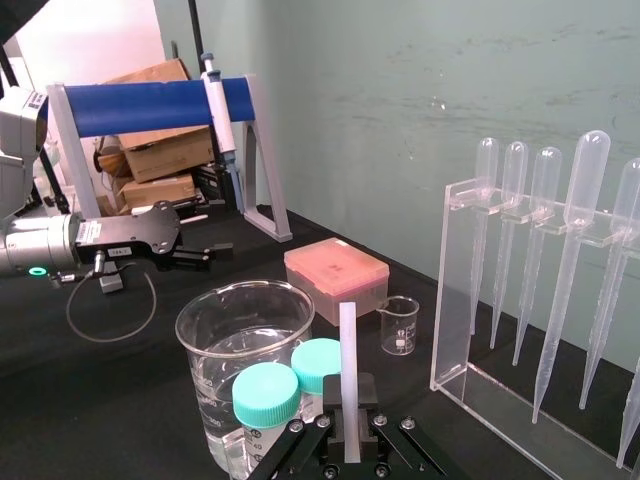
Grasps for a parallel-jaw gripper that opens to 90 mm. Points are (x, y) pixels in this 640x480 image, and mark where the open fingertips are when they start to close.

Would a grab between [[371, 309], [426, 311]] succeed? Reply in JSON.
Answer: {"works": false, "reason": "slips"}

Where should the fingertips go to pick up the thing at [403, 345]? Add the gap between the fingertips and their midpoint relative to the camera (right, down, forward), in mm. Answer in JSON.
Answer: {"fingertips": [[369, 328], [428, 331]], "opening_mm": 61, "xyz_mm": [78, 87, 411]}

